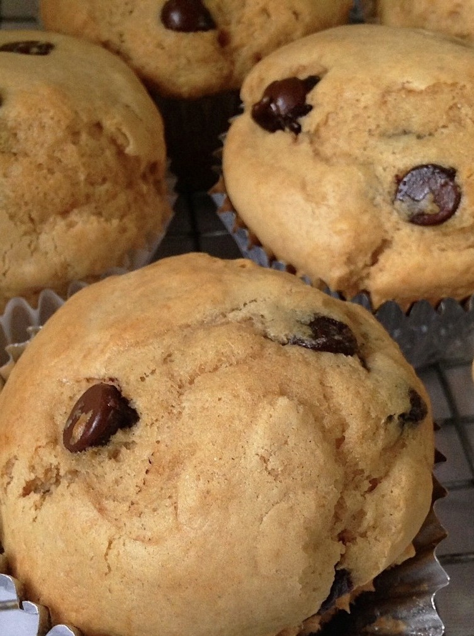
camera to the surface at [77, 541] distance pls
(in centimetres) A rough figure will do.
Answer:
14 cm, roughly.
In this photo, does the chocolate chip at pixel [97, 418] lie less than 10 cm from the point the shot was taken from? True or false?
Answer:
false
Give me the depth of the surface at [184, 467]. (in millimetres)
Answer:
That's 140 mm.
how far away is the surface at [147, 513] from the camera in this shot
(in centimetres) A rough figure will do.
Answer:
About 14 cm.
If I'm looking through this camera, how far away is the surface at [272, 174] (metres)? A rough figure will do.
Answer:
0.19 m or so.
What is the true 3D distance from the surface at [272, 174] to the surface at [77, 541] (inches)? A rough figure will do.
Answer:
It's about 3 in.
